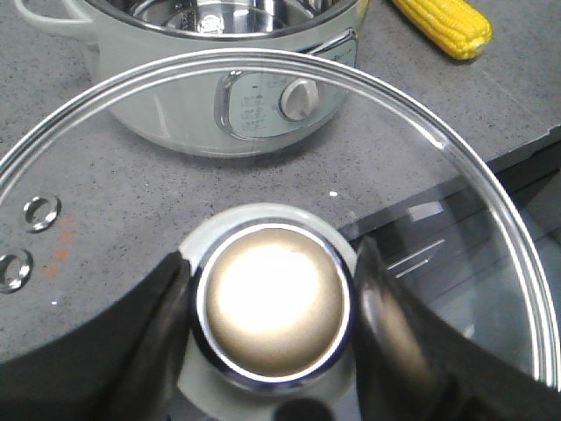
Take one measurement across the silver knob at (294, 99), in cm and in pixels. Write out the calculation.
Real size ≈ 2.9 cm
Edges: (280, 99), (318, 99)
Size in pixels = 318 - 280 = 38 px
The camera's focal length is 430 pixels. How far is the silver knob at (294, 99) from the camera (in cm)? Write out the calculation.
Distance from the camera = focal length · real size / size in pixels = 430 · 2.9 / 38 = 32.8 cm
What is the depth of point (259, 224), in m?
0.118
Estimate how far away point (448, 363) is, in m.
0.073
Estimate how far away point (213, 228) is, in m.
0.119
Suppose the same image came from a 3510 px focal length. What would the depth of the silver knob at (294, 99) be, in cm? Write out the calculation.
Distance from the camera = focal length · real size / size in pixels = 3510 · 2.9 / 38 = 267.9 cm
